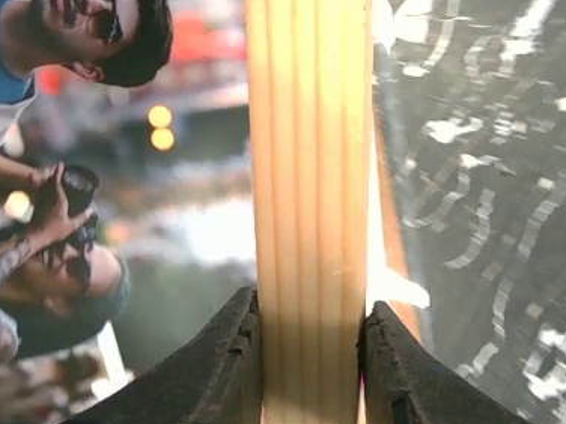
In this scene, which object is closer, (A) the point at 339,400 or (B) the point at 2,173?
(A) the point at 339,400

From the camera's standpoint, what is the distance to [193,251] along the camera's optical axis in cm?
27.7

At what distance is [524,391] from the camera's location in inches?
12.88

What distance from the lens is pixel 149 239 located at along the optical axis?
0.896 ft

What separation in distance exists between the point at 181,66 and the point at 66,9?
1.74 inches

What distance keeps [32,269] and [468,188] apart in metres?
0.188

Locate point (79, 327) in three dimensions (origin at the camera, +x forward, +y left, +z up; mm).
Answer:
(284, 87, -50)

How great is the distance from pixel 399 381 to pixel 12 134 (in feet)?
0.677

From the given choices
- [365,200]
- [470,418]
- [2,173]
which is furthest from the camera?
[2,173]

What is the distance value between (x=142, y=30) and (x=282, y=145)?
0.492 feet

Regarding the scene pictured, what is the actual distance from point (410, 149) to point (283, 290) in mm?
165

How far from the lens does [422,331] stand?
1.008 ft

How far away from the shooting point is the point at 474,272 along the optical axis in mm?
299

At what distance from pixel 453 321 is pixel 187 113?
6.23 inches

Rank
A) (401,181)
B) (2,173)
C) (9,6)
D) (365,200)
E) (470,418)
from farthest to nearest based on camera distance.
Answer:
(401,181)
(2,173)
(9,6)
(365,200)
(470,418)

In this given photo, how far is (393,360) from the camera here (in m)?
0.103

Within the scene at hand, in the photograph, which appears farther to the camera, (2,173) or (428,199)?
(428,199)

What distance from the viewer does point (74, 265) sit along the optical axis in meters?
0.274

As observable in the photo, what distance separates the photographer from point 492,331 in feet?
1.023

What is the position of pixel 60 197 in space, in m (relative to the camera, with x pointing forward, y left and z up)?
(0.264, 0.087, 0.005)

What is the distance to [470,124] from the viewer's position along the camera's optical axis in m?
0.274

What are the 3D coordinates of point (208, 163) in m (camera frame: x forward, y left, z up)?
(0.264, 0.029, 0.019)

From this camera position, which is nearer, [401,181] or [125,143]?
[125,143]
